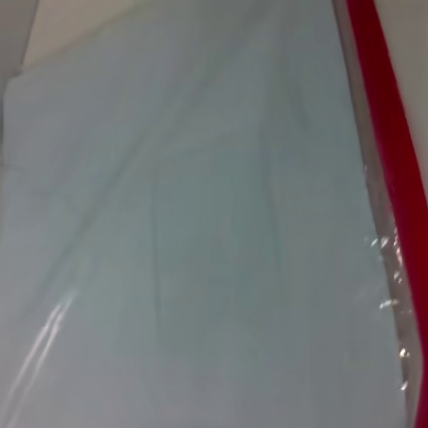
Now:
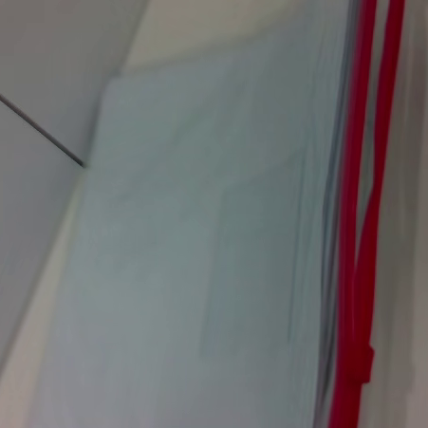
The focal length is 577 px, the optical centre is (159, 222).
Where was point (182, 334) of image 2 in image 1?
[109, 332]
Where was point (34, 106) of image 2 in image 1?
out of view
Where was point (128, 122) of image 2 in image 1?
[35, 115]
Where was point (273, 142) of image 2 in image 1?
[179, 120]
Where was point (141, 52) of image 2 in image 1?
[41, 39]
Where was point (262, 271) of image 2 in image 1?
[180, 256]
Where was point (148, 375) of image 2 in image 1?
[79, 379]
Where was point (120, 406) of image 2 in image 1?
[55, 415]
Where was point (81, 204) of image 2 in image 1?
out of view
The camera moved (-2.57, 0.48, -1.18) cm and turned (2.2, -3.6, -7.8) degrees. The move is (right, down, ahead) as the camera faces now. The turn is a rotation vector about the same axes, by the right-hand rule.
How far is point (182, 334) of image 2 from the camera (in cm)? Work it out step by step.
In image 1: (109, 332)
Lens distortion: small
With the camera's turn undone = (109, 332) rotated by (-2.2, 3.6, 7.8) degrees = (129, 349)
Shift in x = 129 − 182 = -53 px
Pixels from centre = 129 − 159 = -30 px
Depth = (focal length × move right − pixels from centre × move ahead) ÷ shift = (577 × (-2.57) − (-30) × (-1.18)) ÷ (-53) = (-1482.89 − 35.4) ÷ (-53) = -1518.29 ÷ (-53) = 28.6 cm
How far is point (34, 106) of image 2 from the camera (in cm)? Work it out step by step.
In image 1: out of view, so can't triangulate
Estimated depth ≈ 37.0 cm
